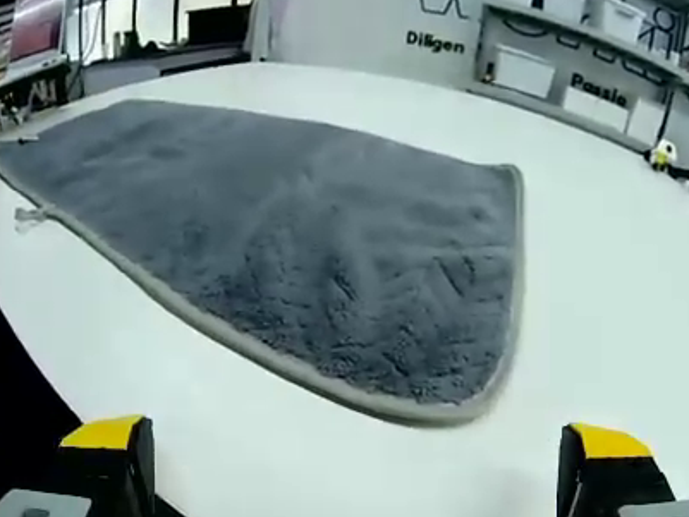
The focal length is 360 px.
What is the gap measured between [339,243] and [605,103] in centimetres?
240.7

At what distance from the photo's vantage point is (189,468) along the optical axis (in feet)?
0.350

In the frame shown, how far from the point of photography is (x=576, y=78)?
201.8 centimetres

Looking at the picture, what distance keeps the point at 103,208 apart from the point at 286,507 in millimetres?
254

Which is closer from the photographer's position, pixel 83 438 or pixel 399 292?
pixel 83 438

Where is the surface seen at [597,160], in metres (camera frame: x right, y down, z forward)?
(0.509, -0.200, 0.589)

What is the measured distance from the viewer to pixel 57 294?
0.165 metres

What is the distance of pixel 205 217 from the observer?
0.240 metres

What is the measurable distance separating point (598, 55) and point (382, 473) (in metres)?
2.934

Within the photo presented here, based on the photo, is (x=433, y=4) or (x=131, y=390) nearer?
(x=131, y=390)

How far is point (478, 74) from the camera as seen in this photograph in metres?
2.321

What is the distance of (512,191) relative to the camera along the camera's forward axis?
0.323 metres

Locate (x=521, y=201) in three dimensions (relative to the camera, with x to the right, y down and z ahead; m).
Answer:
(0.164, -0.053, 0.308)

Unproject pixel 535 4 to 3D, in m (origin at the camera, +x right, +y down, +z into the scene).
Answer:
(1.180, -1.594, 1.628)

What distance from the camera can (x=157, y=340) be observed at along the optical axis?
15.3 centimetres

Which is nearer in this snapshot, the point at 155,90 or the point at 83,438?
the point at 83,438

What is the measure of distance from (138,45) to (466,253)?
2.979 metres

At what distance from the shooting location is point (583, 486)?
0.201 feet

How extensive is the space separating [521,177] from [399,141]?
0.534 feet

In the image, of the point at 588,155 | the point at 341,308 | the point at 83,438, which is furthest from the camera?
the point at 588,155

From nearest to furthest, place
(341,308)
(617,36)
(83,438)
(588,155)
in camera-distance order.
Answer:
(83,438)
(341,308)
(588,155)
(617,36)

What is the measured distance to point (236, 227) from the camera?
0.766 ft

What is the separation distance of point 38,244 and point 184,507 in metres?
0.224
